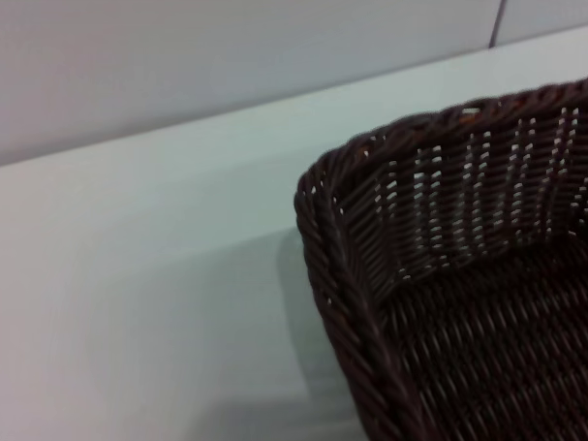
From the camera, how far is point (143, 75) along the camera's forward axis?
41.1 cm

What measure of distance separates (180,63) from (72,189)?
0.115 metres

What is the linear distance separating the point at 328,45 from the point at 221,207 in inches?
5.86

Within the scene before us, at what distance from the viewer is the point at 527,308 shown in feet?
1.117

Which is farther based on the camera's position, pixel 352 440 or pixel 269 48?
pixel 269 48

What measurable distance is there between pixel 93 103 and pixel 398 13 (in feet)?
0.747

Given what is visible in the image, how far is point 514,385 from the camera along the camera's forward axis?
31.1cm

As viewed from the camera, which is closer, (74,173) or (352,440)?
(352,440)

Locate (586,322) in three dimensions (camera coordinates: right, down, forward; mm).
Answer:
(162, 57, 334)

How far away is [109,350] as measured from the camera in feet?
1.093

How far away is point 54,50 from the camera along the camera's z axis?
0.371 m

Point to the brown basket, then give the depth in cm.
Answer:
[444,284], 35.3 cm

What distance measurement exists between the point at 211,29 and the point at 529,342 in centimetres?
27.8

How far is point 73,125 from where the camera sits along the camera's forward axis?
0.419 meters

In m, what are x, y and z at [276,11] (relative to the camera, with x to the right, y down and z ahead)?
(-0.012, -0.143, 0.407)

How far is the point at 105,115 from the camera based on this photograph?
42.6 centimetres

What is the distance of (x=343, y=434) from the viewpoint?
30.0cm
